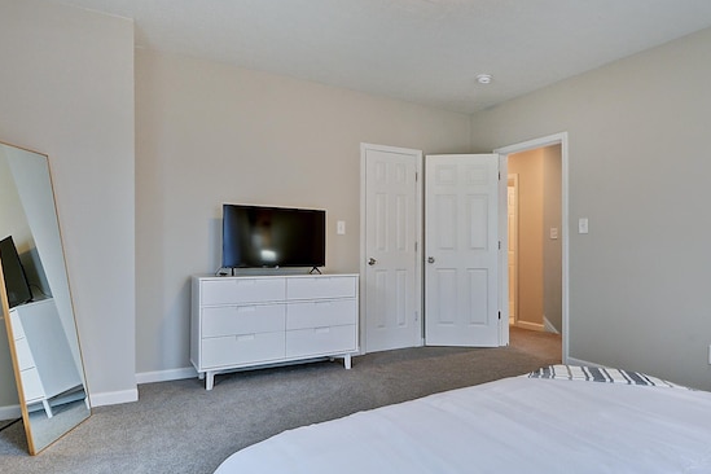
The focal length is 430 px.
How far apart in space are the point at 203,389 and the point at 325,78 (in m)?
2.75

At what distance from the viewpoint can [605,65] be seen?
3.43m

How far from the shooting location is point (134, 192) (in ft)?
9.66

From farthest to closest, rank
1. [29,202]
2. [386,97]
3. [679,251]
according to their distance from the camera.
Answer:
[386,97] > [679,251] > [29,202]

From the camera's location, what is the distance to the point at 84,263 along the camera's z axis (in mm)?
2768

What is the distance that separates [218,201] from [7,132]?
53.8 inches

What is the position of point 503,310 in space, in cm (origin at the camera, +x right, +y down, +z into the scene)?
(156, 77, 446)

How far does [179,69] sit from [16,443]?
8.83 ft

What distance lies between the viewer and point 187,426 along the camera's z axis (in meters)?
2.44

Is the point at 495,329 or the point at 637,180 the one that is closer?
the point at 637,180

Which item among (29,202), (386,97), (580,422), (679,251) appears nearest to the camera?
(580,422)

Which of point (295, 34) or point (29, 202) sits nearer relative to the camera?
point (29, 202)

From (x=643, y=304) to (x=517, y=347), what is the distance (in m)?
1.47

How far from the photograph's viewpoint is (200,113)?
11.5 feet

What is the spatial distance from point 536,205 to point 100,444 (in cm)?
521

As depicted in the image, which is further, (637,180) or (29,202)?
(637,180)

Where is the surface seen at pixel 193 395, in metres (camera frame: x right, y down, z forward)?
(-1.11, 1.09, 2.97)

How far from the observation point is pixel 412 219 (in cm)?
450

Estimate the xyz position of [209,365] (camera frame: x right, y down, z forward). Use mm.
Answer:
(-1035, 916, 3070)

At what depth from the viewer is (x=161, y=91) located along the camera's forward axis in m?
3.38

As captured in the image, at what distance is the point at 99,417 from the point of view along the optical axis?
2582mm

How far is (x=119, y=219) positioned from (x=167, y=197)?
56 cm

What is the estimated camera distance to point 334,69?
12.0 feet
